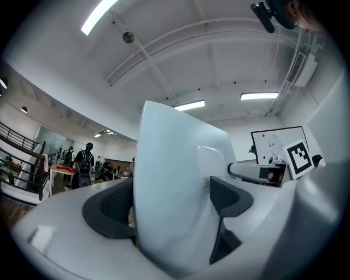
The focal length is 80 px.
Q1. Which one's further back, the spot at pixel (156, 91) or the spot at pixel (97, 161)? Format: JSON
A1. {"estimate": "spot at pixel (97, 161)"}

Q2. Along the viewing direction, how far away is the spot at pixel (119, 130), in centimetres? Roughly is fine. Format: JSON
A2. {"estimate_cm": 237}

Q3. What distance separates the spot at pixel (156, 91) from the spot at pixel (121, 110), in centimetres? Roughly is fine. Format: JSON
A3. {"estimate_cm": 135}

Q4. Along the viewing direction, how far away is the spot at pixel (239, 76), in centimetres? Roughly is fine. Format: JSON
A4. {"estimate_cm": 166}

Q5. Find the real distance, not the image one, between the spot at pixel (100, 114) and the spot at pixel (97, 161). In centimetres, please. Roughly is fine. Format: JSON
A5. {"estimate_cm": 559}

Q6. how far is the spot at pixel (239, 76) from the spot at pixel (119, 130) in real life
In centimetres, please. Roughly is fine. Format: JSON
A6. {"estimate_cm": 401}

